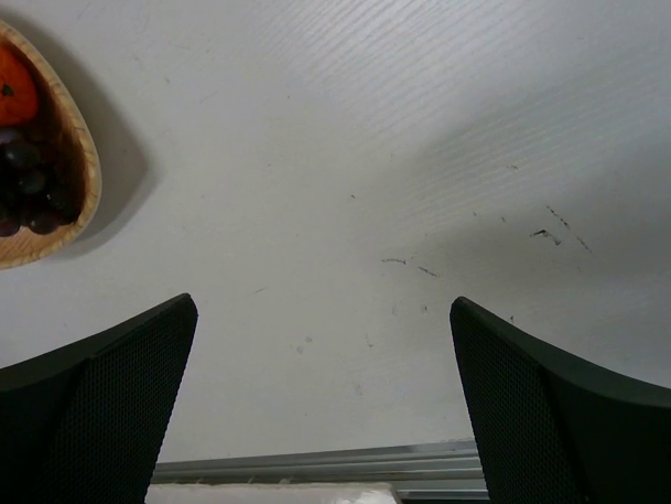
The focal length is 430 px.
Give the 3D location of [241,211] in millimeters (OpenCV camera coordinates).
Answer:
(-65, -29, 303)

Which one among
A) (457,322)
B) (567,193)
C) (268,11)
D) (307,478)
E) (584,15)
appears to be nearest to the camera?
(457,322)

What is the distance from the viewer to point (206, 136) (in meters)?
0.289

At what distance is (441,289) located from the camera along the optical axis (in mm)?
259

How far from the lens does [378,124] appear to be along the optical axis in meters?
0.235

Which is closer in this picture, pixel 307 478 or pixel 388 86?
pixel 388 86

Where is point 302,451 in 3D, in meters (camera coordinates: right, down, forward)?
(-0.030, 0.181, 0.390)

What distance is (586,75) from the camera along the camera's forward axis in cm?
18.4

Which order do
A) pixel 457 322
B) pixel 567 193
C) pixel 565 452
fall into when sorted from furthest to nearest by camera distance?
1. pixel 567 193
2. pixel 457 322
3. pixel 565 452

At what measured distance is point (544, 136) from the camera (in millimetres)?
201

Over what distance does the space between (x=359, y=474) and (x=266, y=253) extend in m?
0.211

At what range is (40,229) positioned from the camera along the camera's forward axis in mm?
329

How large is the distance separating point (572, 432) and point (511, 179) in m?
0.166

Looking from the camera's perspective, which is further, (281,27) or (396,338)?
(396,338)

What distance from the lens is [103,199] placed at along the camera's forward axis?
1.198 feet

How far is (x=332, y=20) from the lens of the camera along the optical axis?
0.730ft

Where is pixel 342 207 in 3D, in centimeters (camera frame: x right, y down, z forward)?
(0.4, -2.7, 26.6)

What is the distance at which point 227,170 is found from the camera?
294 mm

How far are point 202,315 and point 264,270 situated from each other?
0.093 m

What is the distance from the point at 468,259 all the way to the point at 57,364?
205 mm

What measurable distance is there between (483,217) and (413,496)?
249mm

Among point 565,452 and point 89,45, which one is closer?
point 565,452

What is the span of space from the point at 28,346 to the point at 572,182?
64.6 centimetres
